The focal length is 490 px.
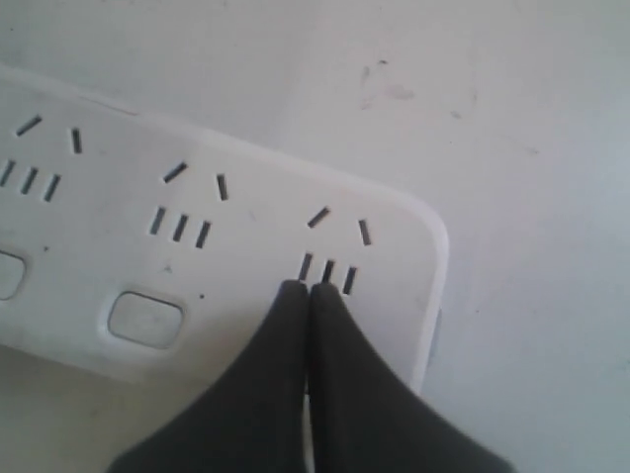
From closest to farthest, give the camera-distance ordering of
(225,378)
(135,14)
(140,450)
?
(140,450) < (225,378) < (135,14)

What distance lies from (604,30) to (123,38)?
6.57 inches

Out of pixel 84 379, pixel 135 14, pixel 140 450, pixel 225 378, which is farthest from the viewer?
pixel 135 14

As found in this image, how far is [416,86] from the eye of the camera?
0.162 m

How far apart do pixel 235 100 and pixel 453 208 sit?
7.8 cm

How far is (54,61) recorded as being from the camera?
0.519 ft

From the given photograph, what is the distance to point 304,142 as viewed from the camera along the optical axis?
0.156 meters

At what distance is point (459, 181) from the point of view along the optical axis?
6.11 inches

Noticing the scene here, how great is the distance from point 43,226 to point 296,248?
0.217 feet

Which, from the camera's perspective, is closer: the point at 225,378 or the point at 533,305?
the point at 225,378

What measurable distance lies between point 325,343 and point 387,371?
14 millimetres

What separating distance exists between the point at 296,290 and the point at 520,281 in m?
0.072

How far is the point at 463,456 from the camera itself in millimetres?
65

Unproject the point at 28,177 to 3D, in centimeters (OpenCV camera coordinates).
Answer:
(-7.6, -1.6, 13.0)

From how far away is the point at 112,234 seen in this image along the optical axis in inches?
5.11

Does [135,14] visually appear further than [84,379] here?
Yes

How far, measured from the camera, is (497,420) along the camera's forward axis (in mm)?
140

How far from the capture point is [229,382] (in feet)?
0.275

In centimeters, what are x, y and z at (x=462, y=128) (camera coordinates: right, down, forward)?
(4.9, -3.6, 16.0)

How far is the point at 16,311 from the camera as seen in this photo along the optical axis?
0.124 m

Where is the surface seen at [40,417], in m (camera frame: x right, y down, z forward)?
(-0.074, 0.048, 0.135)

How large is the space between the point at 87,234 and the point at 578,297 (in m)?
0.141
